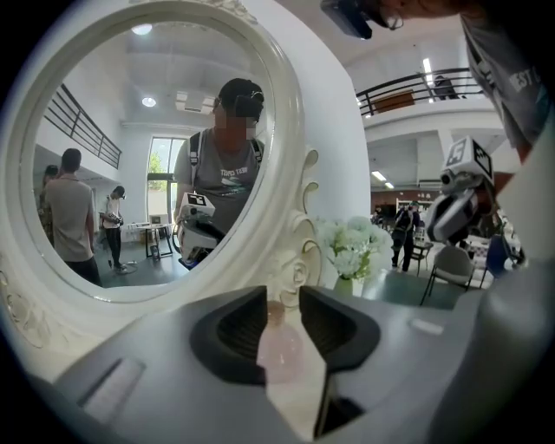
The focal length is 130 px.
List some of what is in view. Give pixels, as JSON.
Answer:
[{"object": "bottle", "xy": [279, 347]}, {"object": "ornate oval mirror", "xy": [156, 156]}]

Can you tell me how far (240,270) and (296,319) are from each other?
0.521 feet

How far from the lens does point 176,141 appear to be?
2643 millimetres

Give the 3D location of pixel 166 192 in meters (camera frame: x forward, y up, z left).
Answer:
(2.624, 0.702, 2.789)

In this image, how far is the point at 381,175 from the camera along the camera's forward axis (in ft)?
11.458

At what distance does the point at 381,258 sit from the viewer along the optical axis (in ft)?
0.708

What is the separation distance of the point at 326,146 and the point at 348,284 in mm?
393

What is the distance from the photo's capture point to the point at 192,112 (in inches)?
100.95

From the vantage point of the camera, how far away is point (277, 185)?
18.9 centimetres

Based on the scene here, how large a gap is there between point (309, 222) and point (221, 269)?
0.168m

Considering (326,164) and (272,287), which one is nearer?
(272,287)

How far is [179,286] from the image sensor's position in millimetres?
136

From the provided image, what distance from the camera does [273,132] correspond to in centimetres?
20.0

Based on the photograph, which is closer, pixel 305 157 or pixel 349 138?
pixel 305 157

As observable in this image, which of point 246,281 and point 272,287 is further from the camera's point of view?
point 272,287

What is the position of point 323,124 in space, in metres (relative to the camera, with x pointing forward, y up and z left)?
(0.338, 0.298, -0.133)

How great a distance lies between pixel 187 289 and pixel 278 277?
13.4cm

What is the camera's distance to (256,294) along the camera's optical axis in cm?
9.1
